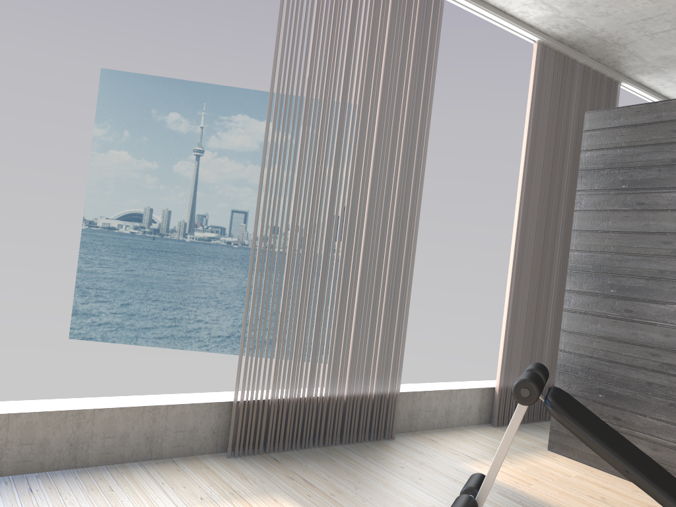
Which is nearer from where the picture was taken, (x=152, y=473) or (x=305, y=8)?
(x=152, y=473)

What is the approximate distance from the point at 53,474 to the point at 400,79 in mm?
2660

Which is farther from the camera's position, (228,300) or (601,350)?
(228,300)

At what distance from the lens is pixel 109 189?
3165 centimetres

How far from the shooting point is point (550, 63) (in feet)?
13.8

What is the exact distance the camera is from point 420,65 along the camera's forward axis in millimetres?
3490

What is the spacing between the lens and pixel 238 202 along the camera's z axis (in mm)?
32325

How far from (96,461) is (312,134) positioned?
188 centimetres

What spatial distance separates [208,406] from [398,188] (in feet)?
5.31

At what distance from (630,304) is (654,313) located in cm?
14

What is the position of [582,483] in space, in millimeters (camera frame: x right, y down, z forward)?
(1307, 1230, 3129)

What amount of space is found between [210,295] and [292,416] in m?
29.9

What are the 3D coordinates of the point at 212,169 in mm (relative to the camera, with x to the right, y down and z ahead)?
(-6916, -4593, 32197)

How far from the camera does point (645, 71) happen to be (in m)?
4.56

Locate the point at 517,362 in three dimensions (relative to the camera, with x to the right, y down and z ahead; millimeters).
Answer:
(1289, 783, 4194)

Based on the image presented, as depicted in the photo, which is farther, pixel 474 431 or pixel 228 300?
pixel 228 300

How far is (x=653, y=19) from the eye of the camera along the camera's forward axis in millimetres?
3683

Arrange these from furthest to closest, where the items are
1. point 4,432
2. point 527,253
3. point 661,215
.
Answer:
point 527,253, point 661,215, point 4,432

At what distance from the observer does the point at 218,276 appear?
106 feet

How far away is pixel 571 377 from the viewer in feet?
11.8

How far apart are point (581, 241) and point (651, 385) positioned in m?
0.93

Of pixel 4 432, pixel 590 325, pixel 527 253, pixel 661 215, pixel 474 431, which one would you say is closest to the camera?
pixel 4 432

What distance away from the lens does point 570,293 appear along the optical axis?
366cm
